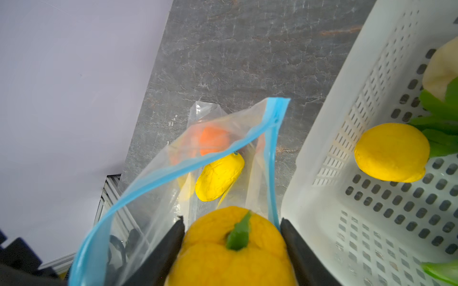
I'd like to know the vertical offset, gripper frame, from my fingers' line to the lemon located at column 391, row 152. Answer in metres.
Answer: 0.013 meters up
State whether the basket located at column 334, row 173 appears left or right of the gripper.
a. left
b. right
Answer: b. right
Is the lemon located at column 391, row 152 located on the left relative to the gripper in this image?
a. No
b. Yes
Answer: a. No
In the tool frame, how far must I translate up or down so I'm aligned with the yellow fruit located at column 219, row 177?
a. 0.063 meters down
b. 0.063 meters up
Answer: a. 0.063 meters down
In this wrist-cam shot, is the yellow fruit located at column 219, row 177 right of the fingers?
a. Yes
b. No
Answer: b. No
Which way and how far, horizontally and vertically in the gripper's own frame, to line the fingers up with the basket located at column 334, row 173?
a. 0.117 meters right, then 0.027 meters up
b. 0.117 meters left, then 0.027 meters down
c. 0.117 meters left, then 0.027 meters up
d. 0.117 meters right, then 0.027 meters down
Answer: d. 0.117 meters right, then 0.027 meters down
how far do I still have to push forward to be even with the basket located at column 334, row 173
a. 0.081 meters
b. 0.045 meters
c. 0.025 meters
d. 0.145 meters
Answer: a. 0.081 meters
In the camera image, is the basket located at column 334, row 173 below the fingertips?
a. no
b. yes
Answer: a. no
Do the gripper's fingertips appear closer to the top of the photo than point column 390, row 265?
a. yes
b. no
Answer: a. yes
